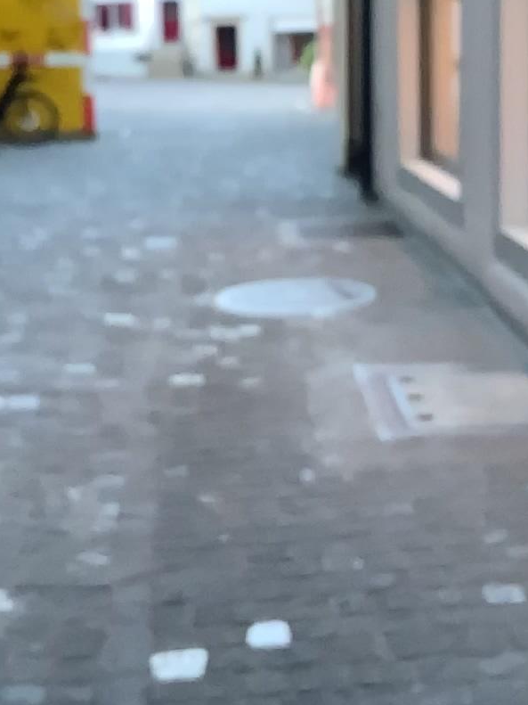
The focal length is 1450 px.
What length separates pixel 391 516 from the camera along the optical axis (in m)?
3.54

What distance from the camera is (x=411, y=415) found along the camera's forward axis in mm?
4357

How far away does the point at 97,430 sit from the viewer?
434 cm

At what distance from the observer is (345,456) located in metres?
4.02

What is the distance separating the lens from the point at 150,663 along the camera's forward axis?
283 centimetres

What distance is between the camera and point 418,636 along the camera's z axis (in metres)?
2.88

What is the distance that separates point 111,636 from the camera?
9.69 feet
